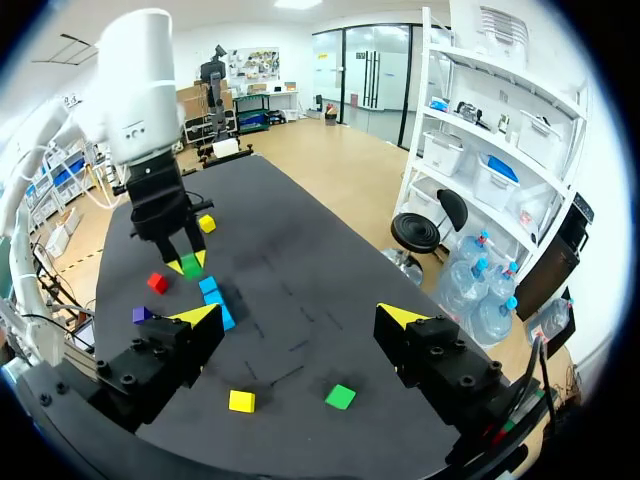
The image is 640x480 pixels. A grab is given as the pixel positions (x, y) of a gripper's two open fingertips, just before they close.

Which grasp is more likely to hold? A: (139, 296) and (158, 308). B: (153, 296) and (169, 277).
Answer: B

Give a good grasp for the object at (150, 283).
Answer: [[150, 289], [169, 281]]

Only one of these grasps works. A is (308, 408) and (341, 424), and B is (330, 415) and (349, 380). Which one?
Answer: B

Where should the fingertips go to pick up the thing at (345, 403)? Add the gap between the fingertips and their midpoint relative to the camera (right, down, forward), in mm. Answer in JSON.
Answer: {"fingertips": [[323, 389], [354, 405]], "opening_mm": 55, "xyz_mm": [47, 238, 234]}

